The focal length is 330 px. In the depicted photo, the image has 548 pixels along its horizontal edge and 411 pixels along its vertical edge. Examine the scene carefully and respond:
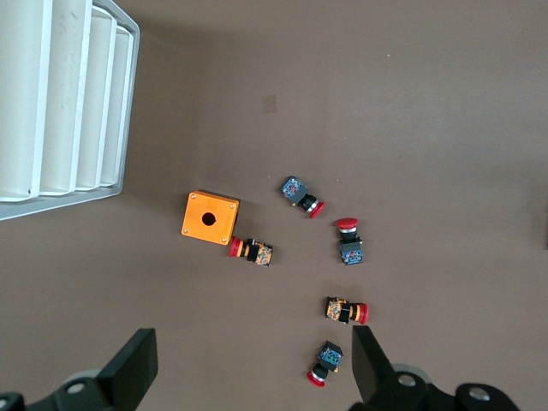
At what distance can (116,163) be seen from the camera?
557mm

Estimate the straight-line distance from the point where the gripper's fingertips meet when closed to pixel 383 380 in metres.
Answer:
0.071

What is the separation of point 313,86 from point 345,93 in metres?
0.055

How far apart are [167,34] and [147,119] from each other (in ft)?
0.471

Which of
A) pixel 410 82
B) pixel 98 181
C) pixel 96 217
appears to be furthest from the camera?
pixel 96 217

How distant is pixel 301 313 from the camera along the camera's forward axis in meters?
0.624

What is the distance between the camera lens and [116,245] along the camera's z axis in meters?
0.604

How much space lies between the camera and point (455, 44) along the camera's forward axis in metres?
0.550

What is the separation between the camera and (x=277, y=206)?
1.944ft

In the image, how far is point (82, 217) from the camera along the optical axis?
59.6 cm

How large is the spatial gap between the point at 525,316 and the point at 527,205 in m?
0.214

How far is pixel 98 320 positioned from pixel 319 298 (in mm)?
421

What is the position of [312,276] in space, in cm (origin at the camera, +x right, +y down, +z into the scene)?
(6.5, 12.5, 61.3)

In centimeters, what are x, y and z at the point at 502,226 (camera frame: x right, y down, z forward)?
(41.0, 3.1, 59.8)

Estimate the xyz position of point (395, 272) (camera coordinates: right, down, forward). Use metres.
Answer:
(0.219, 0.117, 0.611)

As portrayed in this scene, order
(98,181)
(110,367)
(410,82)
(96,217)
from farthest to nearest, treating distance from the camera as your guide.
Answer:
(96,217) > (410,82) > (98,181) > (110,367)

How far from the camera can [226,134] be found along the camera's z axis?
1.882 ft

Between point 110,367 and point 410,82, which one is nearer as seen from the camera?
point 110,367

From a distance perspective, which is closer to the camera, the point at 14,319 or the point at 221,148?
the point at 221,148

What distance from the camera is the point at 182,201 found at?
1.941ft

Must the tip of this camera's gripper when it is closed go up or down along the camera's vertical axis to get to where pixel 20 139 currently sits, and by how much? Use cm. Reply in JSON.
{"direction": "up", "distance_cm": 14.0}

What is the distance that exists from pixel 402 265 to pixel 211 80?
18.48 inches

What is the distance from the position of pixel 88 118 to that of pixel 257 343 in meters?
0.478

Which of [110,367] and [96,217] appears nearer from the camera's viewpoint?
[110,367]

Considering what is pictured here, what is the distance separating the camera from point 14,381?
25.37 inches

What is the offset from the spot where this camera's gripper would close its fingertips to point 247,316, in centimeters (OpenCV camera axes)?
(-4.4, 14.0, 46.0)

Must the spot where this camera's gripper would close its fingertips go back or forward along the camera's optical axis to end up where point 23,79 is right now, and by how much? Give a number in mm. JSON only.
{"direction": "forward", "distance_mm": 192}
